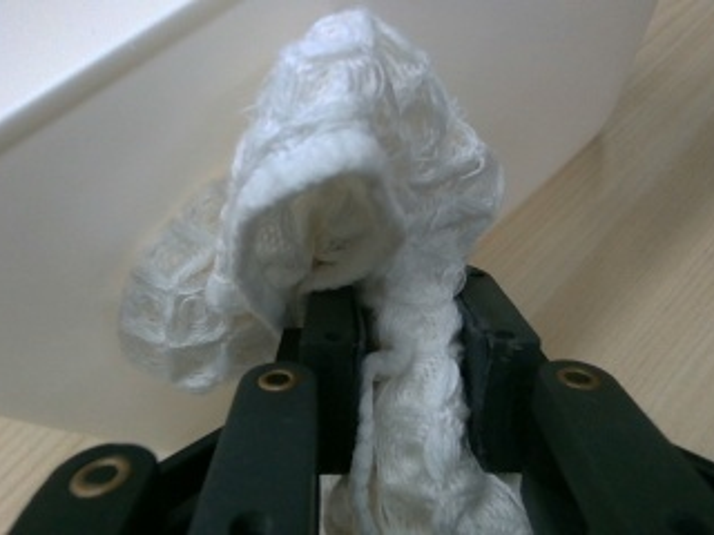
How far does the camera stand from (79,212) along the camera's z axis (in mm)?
78

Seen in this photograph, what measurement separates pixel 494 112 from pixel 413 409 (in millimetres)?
109

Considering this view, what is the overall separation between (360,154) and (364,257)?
0.020 metres

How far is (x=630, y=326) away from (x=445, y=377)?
0.426ft

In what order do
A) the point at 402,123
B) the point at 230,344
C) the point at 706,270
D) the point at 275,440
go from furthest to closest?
the point at 706,270, the point at 230,344, the point at 402,123, the point at 275,440

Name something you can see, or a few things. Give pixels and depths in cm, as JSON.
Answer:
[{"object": "white bin", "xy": [21, 290], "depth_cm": 8.0}]

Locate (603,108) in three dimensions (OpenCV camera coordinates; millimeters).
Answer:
(107, -69, 208)

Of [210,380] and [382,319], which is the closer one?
[382,319]

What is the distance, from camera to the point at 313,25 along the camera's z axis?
0.082 meters

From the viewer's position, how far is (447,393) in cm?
7.8

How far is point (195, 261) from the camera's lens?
90mm

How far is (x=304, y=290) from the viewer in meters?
0.092

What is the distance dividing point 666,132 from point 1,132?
0.240 m

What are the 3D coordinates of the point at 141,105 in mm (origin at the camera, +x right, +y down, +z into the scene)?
(-33, -25, 74)

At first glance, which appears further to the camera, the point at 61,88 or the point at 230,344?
the point at 230,344

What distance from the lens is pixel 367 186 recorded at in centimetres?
7.6

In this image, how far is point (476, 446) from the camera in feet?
0.256

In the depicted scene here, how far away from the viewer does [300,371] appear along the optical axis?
0.072 m
